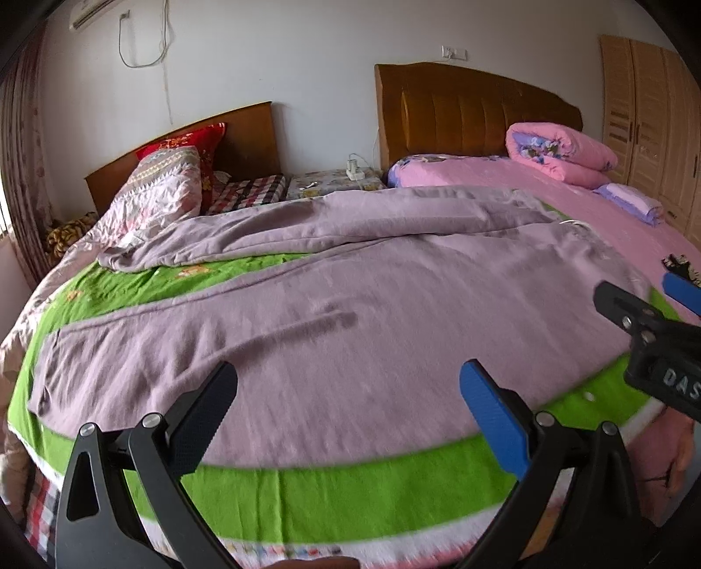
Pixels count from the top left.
- Where along the depth axis is the surface at [474, 190], counting from the camera in metres? Format: JSON
- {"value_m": 0.494}
- Would you say the surface at [284, 96] sits under 0.55m away from the camera? Format: JSON
- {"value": false}
- Find the depth of the surface at [179, 142]. (in metres) Format: JSON
- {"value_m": 1.114}
- How far is the surface at [248, 439] away from the surface at [474, 190] in metres? Format: JSON
- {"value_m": 0.563}
